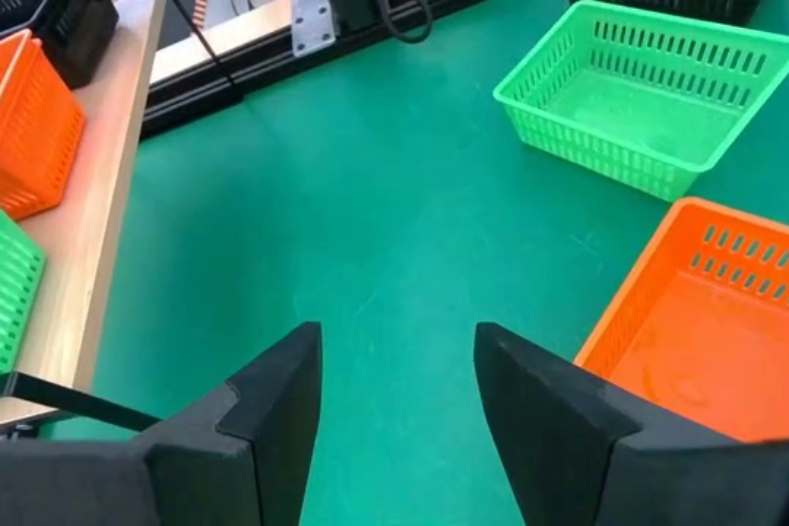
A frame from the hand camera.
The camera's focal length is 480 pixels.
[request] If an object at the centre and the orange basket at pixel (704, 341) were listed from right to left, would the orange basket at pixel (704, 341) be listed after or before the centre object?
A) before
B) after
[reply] A
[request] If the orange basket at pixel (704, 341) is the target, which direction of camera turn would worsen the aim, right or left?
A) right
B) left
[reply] B
